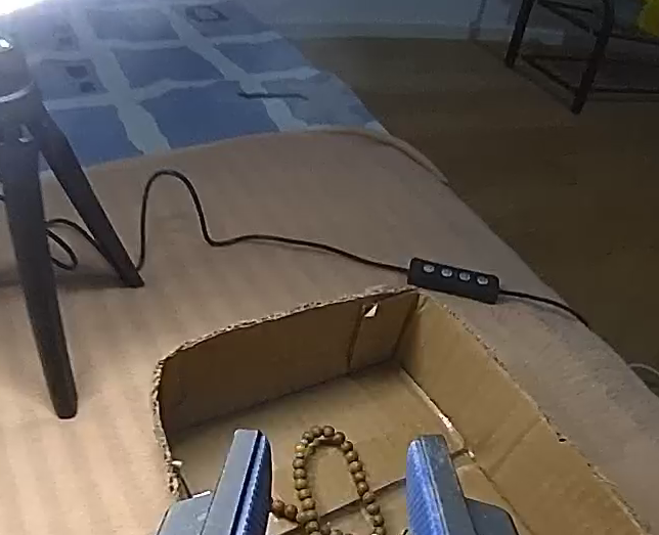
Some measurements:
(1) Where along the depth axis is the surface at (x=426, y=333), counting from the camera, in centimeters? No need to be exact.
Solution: 37
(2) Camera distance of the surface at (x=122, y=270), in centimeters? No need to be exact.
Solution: 41
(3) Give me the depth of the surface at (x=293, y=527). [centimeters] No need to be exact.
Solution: 29
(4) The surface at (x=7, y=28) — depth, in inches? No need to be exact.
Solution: 10
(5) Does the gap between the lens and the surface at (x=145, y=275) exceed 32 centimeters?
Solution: Yes
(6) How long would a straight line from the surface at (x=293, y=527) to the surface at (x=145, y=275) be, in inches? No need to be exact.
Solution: 8
